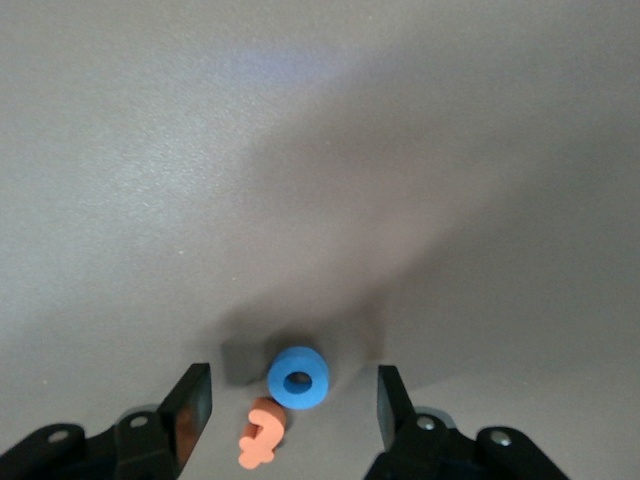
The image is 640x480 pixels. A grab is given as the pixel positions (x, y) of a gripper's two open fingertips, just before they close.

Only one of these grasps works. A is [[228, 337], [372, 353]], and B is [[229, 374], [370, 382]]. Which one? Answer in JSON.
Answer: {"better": "B", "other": "slips"}

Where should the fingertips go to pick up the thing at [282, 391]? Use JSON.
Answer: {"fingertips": [[243, 363], [355, 383]]}

